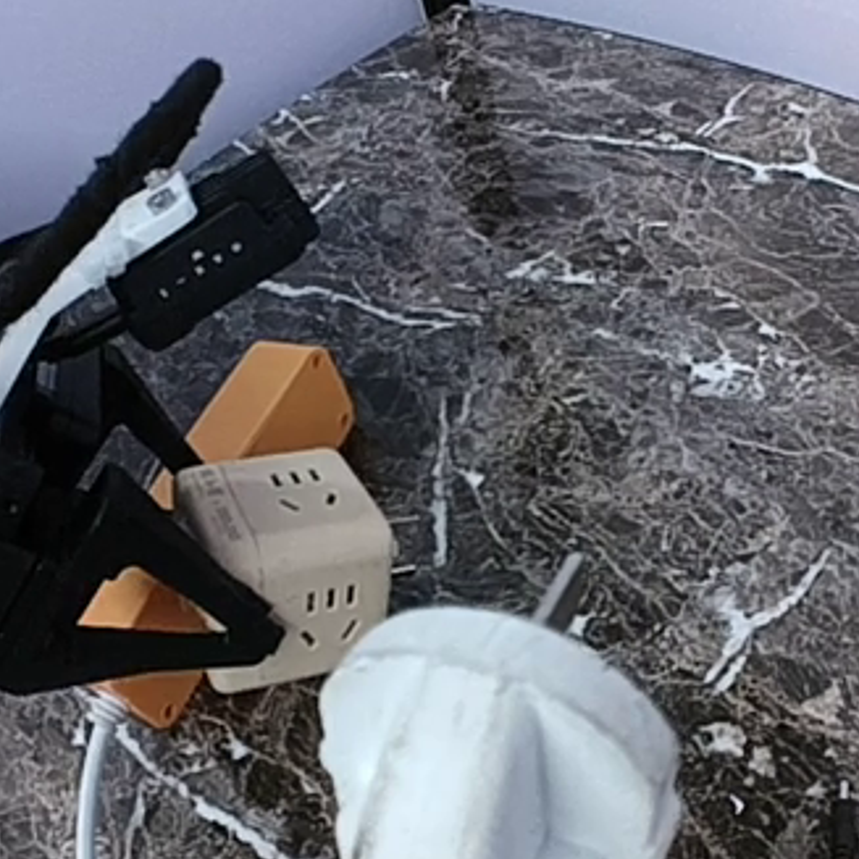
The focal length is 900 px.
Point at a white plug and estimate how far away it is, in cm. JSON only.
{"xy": [287, 521], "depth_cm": 26.3}
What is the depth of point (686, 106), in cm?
49.3
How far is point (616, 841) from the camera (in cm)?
7.1
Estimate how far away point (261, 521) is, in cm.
26.1
